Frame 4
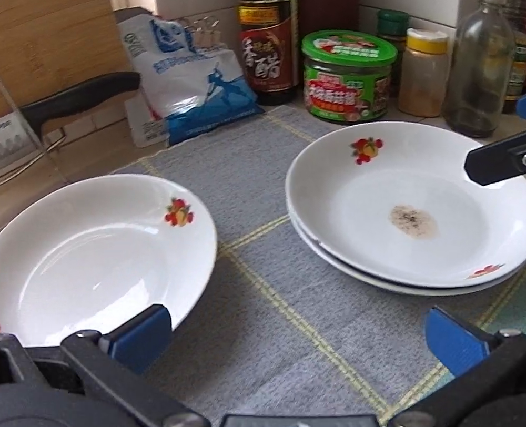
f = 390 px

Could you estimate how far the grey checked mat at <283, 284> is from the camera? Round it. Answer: 25 cm
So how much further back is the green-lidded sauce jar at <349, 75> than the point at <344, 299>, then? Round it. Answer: 14 cm
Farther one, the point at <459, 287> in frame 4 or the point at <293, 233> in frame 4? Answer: the point at <293, 233> in frame 4
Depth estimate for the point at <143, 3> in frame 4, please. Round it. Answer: 44 cm
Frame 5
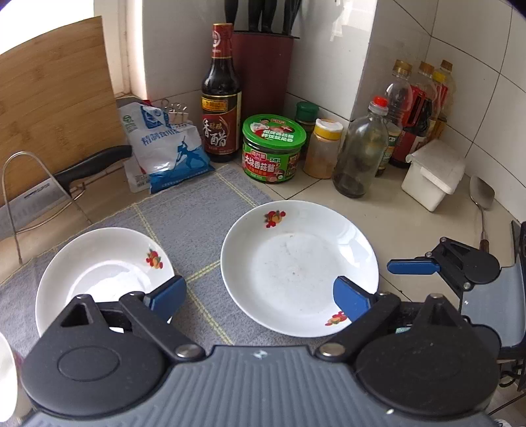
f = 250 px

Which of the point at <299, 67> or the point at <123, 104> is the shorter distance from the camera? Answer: the point at <123, 104>
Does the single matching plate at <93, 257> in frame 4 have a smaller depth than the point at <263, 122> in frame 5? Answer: yes
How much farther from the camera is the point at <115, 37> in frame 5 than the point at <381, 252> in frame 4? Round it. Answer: 5 cm
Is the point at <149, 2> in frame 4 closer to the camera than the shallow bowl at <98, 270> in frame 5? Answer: no
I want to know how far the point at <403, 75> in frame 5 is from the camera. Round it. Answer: 31 cm
